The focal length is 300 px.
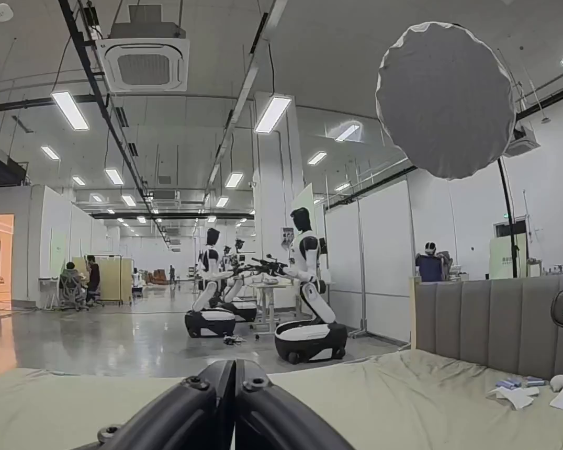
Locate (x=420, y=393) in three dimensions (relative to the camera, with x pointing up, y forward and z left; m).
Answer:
(-0.558, 0.846, -0.495)

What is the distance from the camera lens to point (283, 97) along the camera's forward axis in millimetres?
4283

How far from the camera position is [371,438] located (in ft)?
2.005

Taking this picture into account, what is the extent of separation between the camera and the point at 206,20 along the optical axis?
14.613 ft

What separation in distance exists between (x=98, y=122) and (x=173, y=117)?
2081 mm

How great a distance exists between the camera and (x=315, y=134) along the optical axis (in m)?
8.636

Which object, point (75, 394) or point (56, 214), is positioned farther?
point (56, 214)

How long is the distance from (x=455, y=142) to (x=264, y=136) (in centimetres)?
611.7

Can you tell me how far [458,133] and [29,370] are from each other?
7.677 ft

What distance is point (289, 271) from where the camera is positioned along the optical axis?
9.080ft

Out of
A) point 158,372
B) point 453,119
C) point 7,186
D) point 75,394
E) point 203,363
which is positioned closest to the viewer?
point 75,394

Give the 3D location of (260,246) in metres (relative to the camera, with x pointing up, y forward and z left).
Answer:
(-0.491, 6.696, 0.463)

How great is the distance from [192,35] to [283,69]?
85.81 inches

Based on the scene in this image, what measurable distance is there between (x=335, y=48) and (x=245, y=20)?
6.461 feet

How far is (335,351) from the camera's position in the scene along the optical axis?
2.779m

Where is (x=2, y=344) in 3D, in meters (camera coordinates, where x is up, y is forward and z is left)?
(-1.560, 2.433, 3.527)

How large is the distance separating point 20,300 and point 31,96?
16.168 feet

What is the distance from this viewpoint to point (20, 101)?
3.238m

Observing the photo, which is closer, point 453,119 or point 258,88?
point 453,119

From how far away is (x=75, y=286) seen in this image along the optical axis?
5.610 meters

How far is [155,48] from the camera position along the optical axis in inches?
105.15

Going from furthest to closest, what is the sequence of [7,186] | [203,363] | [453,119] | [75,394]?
[7,186] > [203,363] > [453,119] > [75,394]
